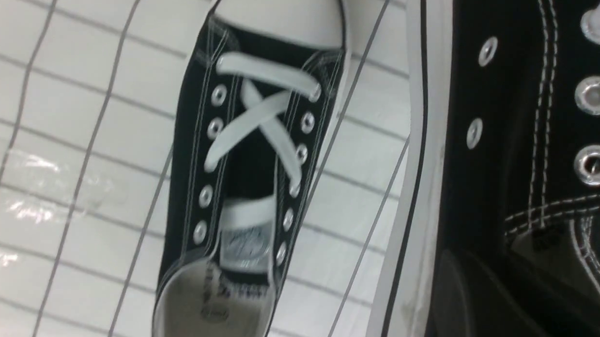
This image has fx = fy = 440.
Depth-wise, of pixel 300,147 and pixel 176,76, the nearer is pixel 300,147.
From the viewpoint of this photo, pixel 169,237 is 23.3 cm away.
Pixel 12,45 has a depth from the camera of 27.7 cm.
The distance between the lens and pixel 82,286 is 29.8 cm.
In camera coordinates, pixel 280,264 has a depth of 21.3 cm.
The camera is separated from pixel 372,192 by 29.7 cm.
